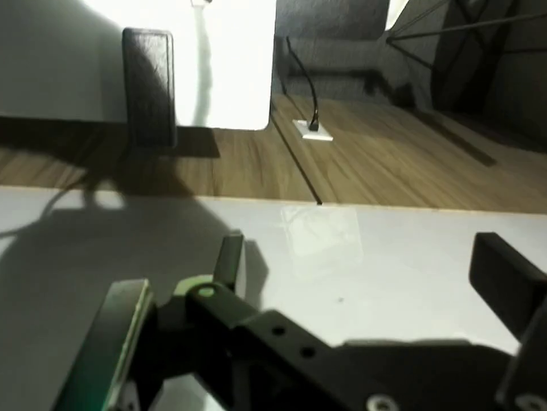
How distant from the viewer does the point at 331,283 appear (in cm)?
54.1

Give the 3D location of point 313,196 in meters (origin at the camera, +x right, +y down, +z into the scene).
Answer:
(0.072, -0.016, 0.750)

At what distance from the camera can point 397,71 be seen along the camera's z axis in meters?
1.464

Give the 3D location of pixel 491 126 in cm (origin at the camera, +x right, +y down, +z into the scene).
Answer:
(73.7, -26.7, 139.5)

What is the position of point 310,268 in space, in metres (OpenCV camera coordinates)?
(0.050, 0.085, 0.562)

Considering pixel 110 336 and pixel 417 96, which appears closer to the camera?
pixel 110 336

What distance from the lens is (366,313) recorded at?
1.641 feet

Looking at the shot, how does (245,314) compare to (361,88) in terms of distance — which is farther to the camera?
(361,88)

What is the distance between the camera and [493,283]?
0.143 meters

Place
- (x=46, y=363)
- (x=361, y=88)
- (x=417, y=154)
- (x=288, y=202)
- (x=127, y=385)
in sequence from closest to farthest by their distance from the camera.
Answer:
1. (x=127, y=385)
2. (x=46, y=363)
3. (x=288, y=202)
4. (x=417, y=154)
5. (x=361, y=88)

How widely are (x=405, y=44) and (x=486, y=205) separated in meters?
0.834

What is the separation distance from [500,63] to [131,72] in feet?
4.690

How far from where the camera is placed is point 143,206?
0.647 metres

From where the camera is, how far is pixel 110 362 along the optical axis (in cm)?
8.7

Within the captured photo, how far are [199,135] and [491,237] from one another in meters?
0.876

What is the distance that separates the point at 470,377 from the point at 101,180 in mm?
706

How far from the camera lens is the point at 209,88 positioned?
47.4 cm

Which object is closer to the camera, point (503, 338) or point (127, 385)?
point (127, 385)

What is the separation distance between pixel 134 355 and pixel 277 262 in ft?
1.558

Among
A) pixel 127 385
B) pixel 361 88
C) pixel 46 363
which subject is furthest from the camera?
pixel 361 88

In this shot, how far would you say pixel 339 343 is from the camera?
0.444 m

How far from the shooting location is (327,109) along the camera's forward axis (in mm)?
1327

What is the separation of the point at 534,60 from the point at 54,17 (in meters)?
1.390
